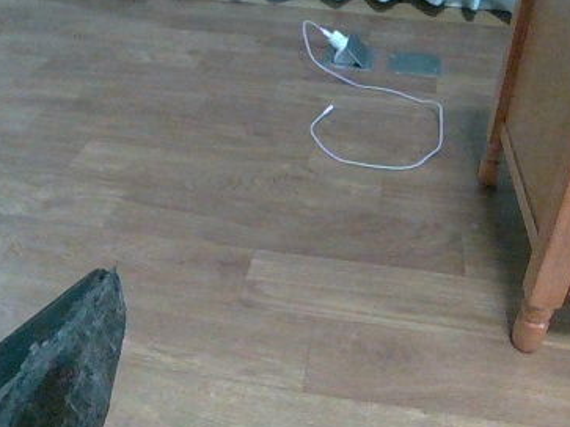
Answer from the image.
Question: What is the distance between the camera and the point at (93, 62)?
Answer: 55.8 in, roughly.

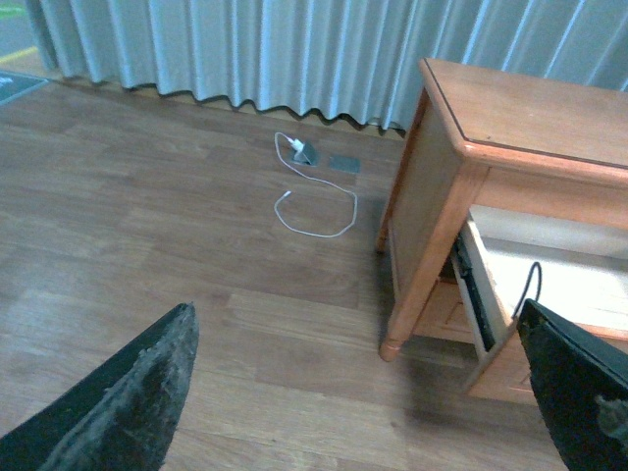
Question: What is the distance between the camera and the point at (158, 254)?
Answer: 38.9 in, roughly.

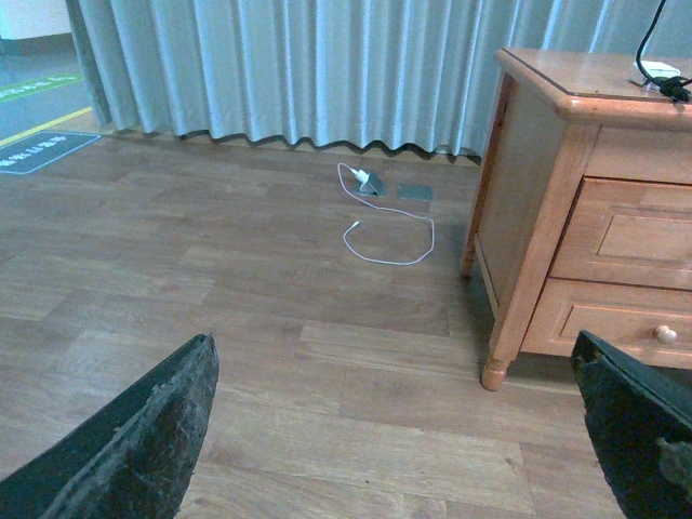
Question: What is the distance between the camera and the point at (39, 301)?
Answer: 37.1 in, roughly.

